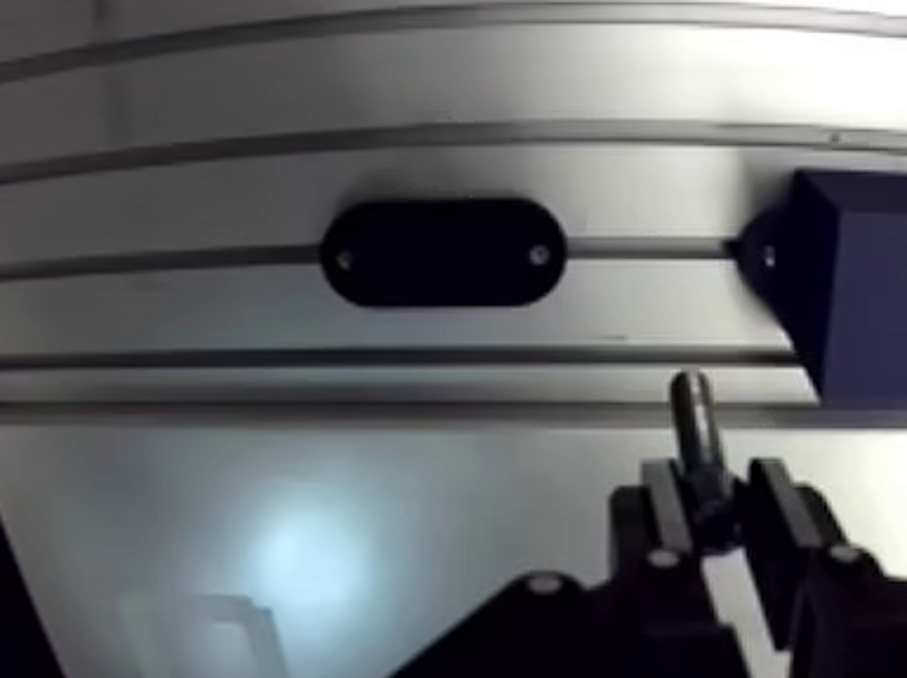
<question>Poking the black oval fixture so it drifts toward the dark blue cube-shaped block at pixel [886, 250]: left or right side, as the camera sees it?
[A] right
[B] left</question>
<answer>[B]</answer>
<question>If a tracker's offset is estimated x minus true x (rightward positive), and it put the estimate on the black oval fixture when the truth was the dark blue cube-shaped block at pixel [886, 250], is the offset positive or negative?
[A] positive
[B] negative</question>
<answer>[B]</answer>
